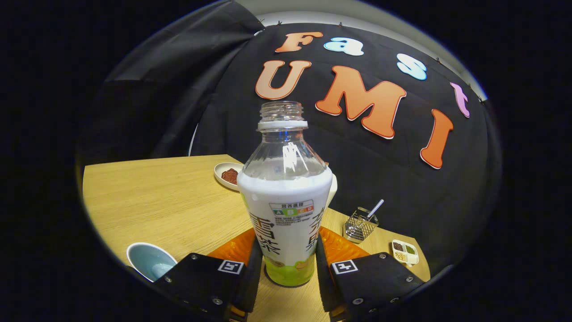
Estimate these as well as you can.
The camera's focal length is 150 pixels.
| farther from viewpoint the table seen at <178, 201> vs the surface at <381, 249> | surface at <381, 249> |
| the surface at <383, 102> distance from lens (m) | 0.43 |
